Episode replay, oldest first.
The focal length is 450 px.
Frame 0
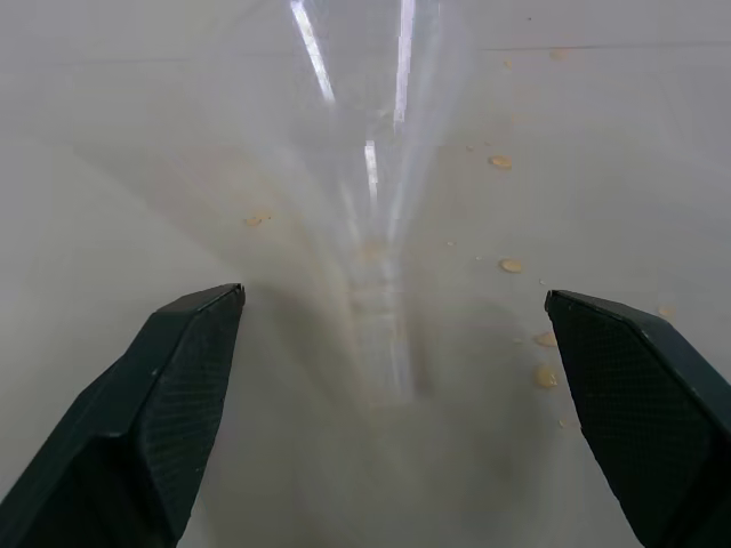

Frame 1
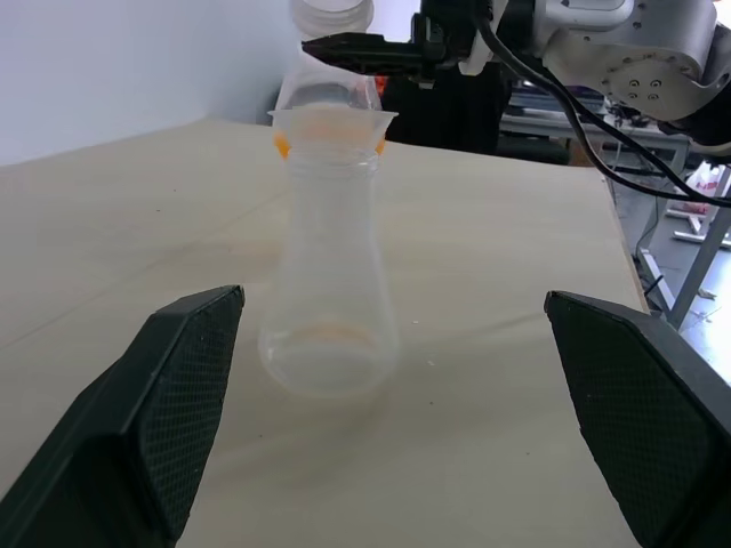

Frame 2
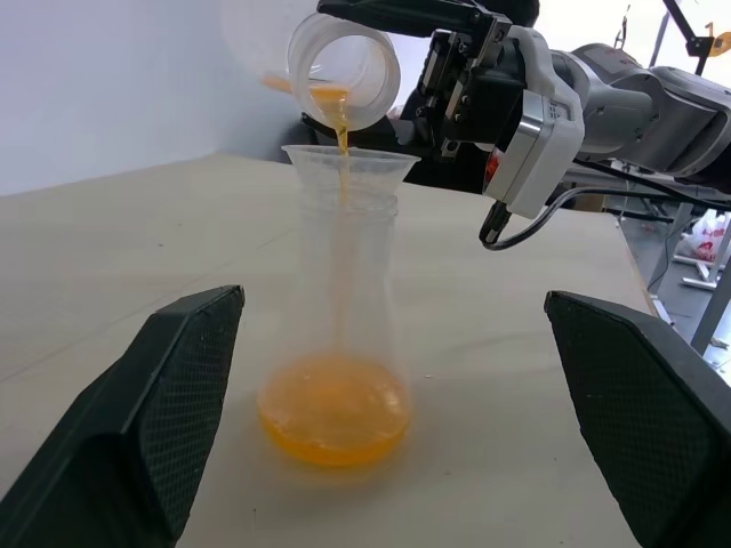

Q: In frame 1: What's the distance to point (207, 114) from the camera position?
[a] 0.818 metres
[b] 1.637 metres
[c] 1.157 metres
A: [a] 0.818 metres
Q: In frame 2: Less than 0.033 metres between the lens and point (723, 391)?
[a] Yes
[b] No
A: [b] No
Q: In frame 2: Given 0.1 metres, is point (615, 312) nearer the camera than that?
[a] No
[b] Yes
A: [b] Yes
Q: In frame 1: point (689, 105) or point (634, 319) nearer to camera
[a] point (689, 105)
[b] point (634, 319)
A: [b] point (634, 319)
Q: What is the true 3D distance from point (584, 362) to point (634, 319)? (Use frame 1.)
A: 0.014 metres
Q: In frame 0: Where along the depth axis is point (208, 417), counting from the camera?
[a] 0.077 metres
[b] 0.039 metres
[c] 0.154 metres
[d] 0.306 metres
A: [a] 0.077 metres
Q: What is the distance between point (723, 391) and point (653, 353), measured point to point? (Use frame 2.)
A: 0.009 metres
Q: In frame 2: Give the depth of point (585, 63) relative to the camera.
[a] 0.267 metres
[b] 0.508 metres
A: [a] 0.267 metres
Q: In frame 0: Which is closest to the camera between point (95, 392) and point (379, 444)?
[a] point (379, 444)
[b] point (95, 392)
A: [b] point (95, 392)
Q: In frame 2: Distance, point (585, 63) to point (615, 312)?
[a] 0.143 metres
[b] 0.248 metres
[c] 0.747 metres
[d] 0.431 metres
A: [b] 0.248 metres
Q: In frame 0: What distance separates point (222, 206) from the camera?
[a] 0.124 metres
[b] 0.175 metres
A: [a] 0.124 metres
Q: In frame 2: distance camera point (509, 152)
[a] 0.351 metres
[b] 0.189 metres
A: [b] 0.189 metres
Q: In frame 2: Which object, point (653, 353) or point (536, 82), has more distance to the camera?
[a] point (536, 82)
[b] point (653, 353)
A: [a] point (536, 82)
